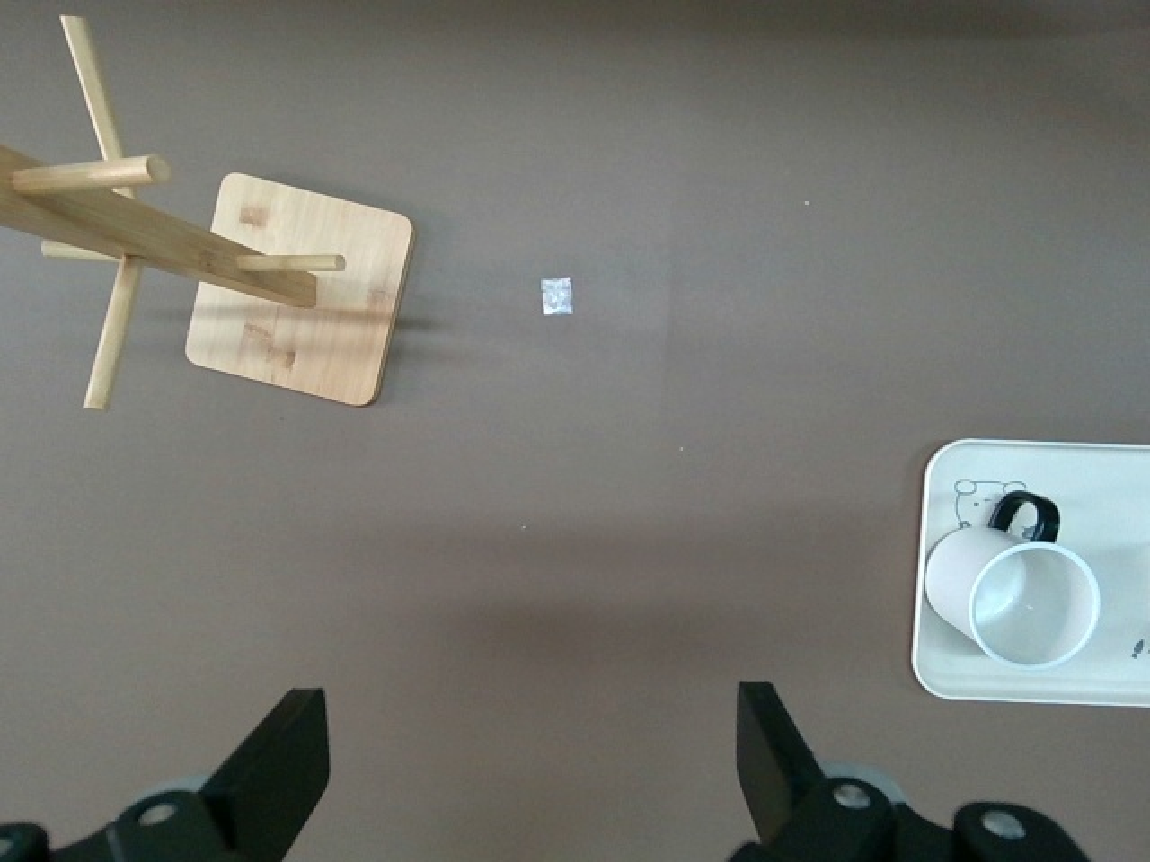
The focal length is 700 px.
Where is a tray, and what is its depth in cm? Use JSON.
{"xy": [1096, 480], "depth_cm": 57.4}
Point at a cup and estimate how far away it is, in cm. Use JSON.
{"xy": [1025, 597], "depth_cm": 56.5}
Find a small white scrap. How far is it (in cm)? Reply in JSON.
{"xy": [557, 288], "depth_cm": 57.0}
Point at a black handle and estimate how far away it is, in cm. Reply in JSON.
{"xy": [1012, 501], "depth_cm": 55.0}
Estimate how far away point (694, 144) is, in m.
0.562
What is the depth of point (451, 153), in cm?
56.4
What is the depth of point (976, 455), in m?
0.573
